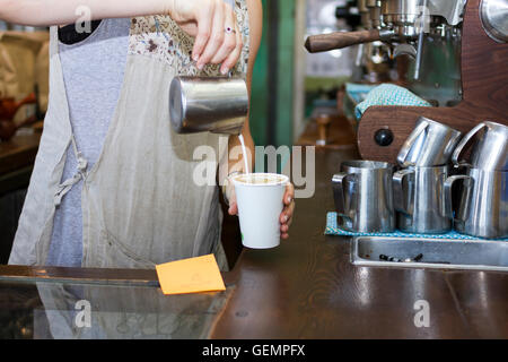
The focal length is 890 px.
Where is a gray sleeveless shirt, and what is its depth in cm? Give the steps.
Position in the image: (87, 121)
Endpoints: (60, 264), (105, 19)
Span in pixels = √((105 - 60)² + (264 - 19)²) = 249 px
Actual span ≈ 41.5 cm
Distance = focal length × actual span / span in pixels = 890 × 41.5 / 249 = 148.3 cm
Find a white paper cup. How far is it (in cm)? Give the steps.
Position in the image: (260, 208)
Endpoints: (260, 173), (260, 248)
Span in pixels = 248 - 173 = 75 px
Actual span ≈ 10.8 cm
Distance = focal length × actual span / span in pixels = 890 × 10.8 / 75 = 128.2 cm
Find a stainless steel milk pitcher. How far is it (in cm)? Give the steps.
Position in the image: (208, 104)
Endpoints: (169, 104), (247, 105)
Span in pixels = √((247 - 169)² + (105 - 104)²) = 78 px
Actual span ≈ 10.8 cm
Distance = focal length × actual span / span in pixels = 890 × 10.8 / 78 = 123.2 cm
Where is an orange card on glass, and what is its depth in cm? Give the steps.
Position in the image: (190, 276)
Endpoints: (158, 277), (221, 275)
Span in pixels = √((221 - 158)² + (277 - 275)²) = 63 px
Actual span ≈ 8.9 cm
Distance = focal length × actual span / span in pixels = 890 × 8.9 / 63 = 125.7 cm
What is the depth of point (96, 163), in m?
1.503
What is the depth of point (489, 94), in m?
1.583
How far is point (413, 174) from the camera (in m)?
1.506
